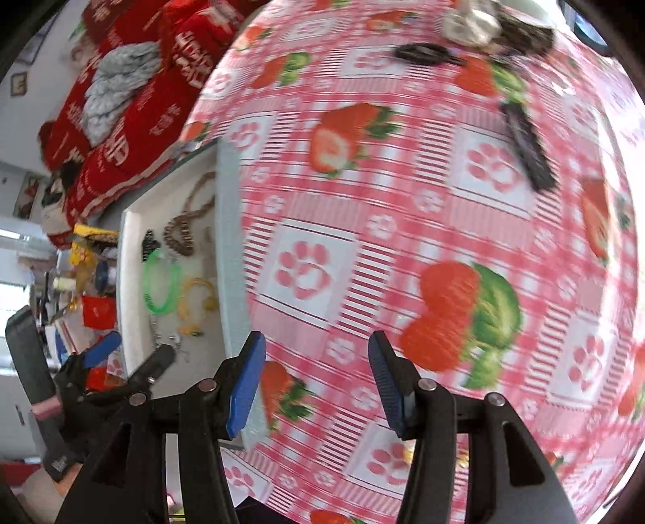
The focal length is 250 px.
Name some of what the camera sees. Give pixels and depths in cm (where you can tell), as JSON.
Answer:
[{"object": "black barrette", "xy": [528, 149]}, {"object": "tray", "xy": [229, 242], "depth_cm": 19.9}, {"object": "black hair tie", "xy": [423, 53]}, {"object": "strawberry tablecloth", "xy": [443, 242], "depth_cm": 15.5}]

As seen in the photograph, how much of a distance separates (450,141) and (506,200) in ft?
0.21

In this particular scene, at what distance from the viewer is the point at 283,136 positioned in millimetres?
221

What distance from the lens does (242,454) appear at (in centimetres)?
19.9

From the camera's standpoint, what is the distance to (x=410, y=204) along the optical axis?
0.546 ft

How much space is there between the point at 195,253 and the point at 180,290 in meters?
0.04

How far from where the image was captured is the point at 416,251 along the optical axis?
16.2 cm

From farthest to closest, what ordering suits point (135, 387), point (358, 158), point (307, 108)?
point (307, 108) → point (358, 158) → point (135, 387)

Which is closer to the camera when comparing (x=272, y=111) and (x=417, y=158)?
(x=417, y=158)

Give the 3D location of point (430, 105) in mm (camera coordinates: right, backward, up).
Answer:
(102, -165, 151)

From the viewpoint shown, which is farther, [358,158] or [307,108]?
[307,108]

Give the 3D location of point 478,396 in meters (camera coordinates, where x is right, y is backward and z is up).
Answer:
(0.114, -0.130, -0.085)

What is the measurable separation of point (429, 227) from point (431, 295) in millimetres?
48

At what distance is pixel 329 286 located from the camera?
0.602 ft

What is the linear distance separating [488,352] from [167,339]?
31.0 centimetres

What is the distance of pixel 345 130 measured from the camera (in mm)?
194

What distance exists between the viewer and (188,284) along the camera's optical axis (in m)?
0.24

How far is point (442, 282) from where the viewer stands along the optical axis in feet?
0.50
